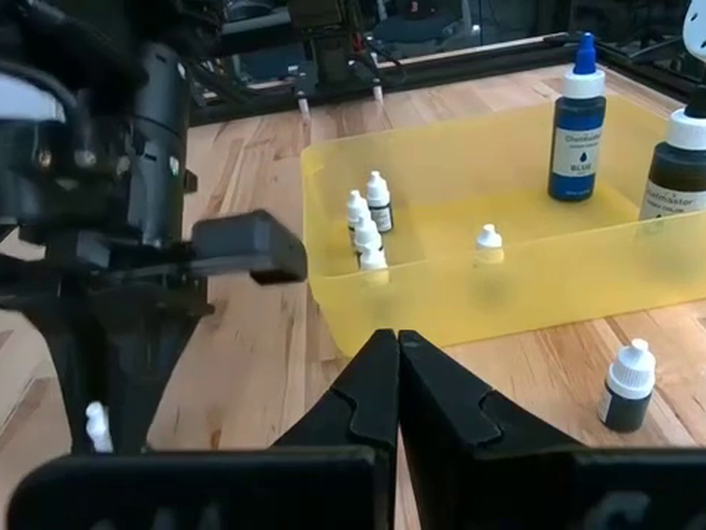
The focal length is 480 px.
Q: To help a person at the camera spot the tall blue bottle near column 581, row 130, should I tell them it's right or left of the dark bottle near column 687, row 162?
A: left
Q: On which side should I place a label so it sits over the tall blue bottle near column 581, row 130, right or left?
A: right
